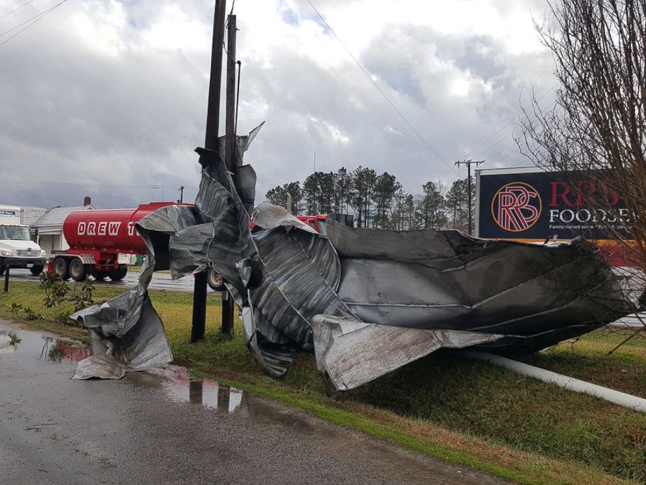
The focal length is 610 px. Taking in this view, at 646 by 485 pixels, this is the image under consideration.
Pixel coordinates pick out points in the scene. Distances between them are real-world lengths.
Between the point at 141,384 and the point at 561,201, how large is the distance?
47.3 feet

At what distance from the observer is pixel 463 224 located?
166 ft

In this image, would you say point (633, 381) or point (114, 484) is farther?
point (633, 381)

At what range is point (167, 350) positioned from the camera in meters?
8.74

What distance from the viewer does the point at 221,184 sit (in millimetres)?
9008

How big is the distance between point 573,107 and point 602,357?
3.79 m

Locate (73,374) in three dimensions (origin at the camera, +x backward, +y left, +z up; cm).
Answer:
(-809, 332, -176)

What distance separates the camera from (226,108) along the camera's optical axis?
1045cm

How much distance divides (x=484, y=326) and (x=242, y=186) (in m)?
4.23

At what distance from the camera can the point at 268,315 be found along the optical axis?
8.03m

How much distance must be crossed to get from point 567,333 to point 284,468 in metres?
4.27

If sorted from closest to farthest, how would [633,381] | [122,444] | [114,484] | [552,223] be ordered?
[114,484] < [122,444] < [633,381] < [552,223]

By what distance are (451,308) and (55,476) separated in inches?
182

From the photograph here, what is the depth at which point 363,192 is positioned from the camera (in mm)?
46906

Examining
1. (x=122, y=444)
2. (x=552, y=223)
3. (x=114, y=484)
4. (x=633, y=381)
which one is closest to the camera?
(x=114, y=484)

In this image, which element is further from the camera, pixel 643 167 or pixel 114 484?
pixel 643 167

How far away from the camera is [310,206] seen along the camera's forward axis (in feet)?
159

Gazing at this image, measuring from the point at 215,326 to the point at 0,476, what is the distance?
22.7ft

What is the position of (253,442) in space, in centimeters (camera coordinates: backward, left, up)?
(-542, 62, -179)

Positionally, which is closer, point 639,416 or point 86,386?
point 639,416

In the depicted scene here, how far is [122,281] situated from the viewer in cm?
2516

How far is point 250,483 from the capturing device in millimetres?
4477

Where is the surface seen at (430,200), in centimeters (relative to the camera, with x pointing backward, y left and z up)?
(-5297, -940, 367)
